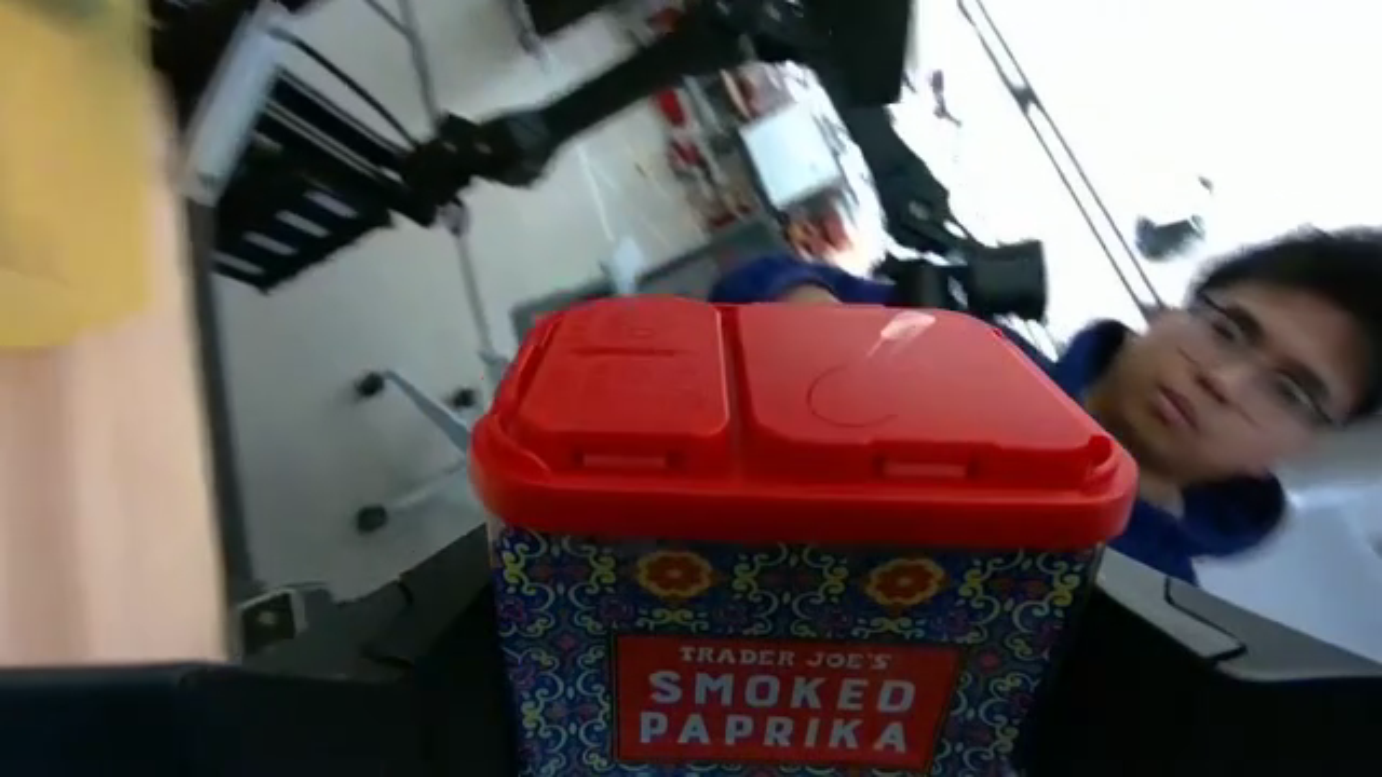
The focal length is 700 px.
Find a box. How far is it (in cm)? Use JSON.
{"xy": [804, 488], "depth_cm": 6.4}
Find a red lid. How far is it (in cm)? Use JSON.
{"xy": [694, 421], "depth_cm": 6.5}
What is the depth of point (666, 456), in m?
0.06
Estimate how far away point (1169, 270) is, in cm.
271.2
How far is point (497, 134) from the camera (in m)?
0.69
